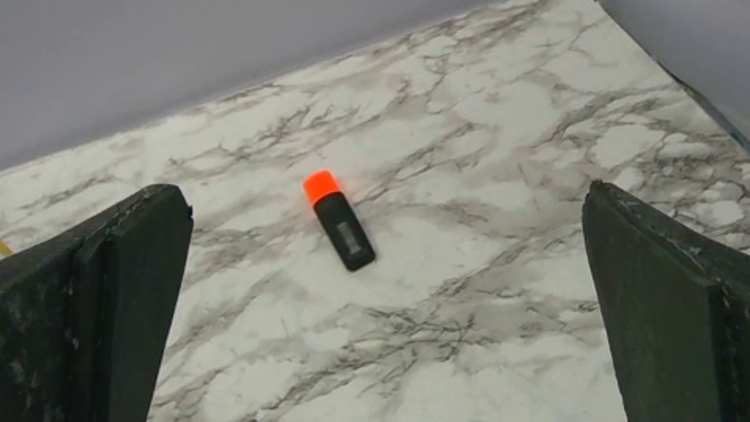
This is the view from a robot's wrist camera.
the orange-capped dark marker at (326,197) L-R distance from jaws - left by 59 millimetres
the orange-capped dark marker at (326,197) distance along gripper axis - 221 millimetres
